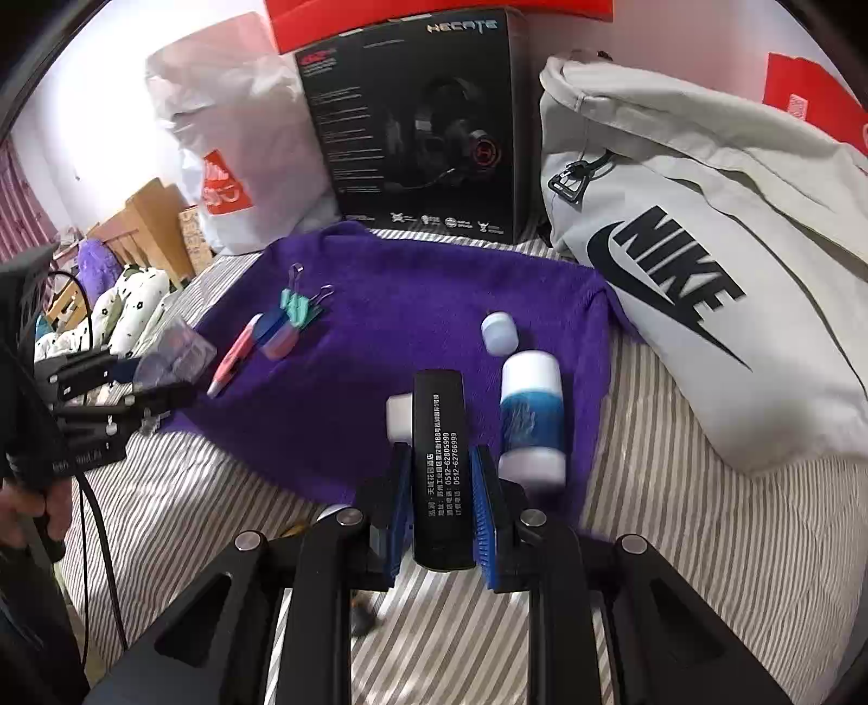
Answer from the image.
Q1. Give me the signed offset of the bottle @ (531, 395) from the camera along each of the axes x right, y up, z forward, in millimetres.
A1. [48, -14, 173]

